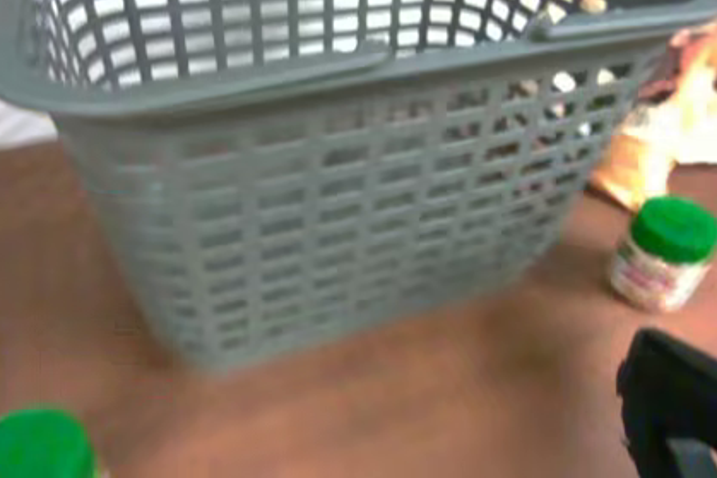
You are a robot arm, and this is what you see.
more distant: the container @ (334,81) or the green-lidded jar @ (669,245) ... green-lidded jar
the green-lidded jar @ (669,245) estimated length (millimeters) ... 101
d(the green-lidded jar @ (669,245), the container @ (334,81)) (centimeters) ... 35.3
